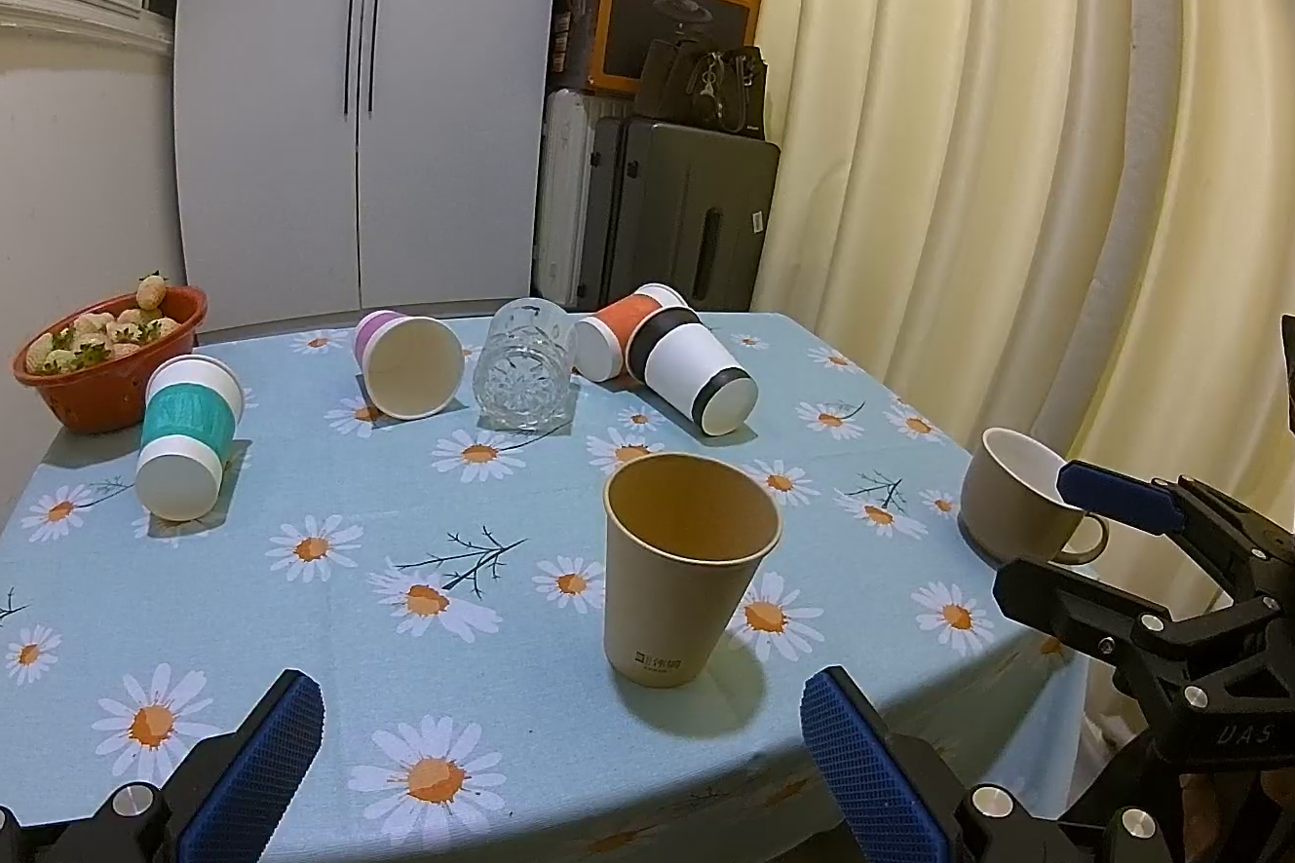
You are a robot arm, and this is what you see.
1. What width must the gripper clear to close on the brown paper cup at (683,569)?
2.3 in.
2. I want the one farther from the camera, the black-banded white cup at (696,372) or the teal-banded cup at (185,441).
The black-banded white cup.
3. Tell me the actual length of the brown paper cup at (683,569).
3.9 in.
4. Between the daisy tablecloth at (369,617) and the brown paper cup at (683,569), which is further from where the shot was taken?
The daisy tablecloth.
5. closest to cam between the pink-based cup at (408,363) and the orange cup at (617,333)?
The pink-based cup.
